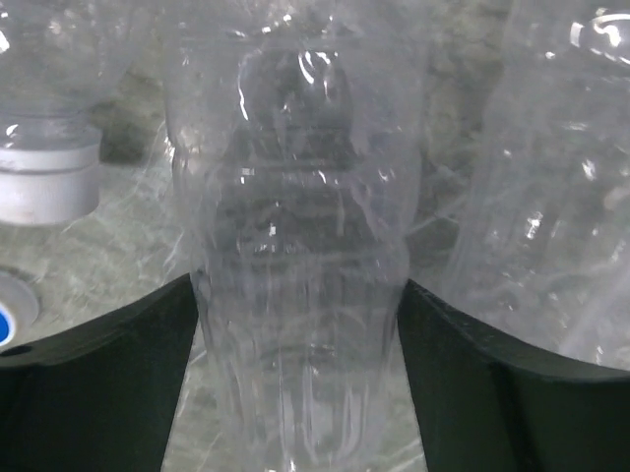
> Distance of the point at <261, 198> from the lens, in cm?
14.2 centimetres
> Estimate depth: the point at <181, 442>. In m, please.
0.207 metres
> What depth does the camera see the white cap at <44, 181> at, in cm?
10.0 centimetres
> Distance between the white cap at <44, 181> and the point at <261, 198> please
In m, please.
0.066 metres
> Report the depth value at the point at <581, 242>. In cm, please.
15.8 centimetres
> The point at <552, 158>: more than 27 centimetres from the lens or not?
nope
